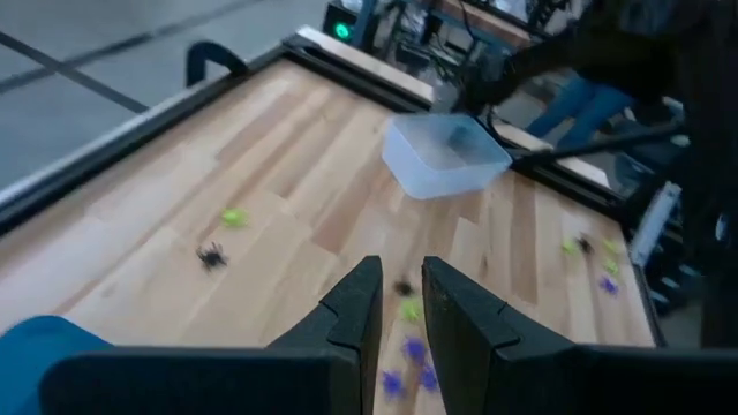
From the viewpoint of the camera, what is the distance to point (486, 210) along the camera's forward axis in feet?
1.991

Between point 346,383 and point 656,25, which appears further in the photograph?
point 656,25

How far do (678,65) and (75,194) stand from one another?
1.940 ft

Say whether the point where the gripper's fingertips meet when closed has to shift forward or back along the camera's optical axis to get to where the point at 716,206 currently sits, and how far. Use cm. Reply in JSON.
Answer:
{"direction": "forward", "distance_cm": 15.2}

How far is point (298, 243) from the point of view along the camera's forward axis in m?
0.440

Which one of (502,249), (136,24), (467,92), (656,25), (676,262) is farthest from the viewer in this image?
(136,24)

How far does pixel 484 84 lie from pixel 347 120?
242 mm

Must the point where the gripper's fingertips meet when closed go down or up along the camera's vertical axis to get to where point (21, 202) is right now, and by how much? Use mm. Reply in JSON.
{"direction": "up", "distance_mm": 27}

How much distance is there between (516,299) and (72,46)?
249.8cm

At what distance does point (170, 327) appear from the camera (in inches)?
13.05

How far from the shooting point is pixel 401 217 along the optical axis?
53.0cm

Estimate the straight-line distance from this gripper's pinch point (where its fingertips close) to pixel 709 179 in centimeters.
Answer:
29.4

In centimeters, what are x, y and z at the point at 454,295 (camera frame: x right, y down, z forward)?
(1.8, 1.8, 7.9)

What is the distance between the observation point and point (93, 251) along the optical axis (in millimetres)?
356

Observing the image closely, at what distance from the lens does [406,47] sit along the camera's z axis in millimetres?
2625

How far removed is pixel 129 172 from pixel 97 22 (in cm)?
244.9

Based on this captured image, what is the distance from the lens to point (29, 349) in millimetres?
249

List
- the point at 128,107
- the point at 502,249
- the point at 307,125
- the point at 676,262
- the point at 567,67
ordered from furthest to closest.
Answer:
the point at 128,107, the point at 676,262, the point at 307,125, the point at 502,249, the point at 567,67

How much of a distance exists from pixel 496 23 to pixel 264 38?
5.908 feet

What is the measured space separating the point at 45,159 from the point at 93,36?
3.441 feet

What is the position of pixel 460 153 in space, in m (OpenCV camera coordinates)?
(0.165, -0.105, 0.688)

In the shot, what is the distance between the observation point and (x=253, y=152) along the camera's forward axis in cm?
52.1

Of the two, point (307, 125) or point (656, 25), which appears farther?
point (307, 125)

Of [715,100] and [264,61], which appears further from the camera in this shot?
[264,61]

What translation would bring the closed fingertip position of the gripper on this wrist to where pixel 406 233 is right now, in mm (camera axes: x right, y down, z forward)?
(38, 12, 402)

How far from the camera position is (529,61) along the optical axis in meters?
0.532

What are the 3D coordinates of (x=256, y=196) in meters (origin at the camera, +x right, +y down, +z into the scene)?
(-0.144, -0.018, 0.469)
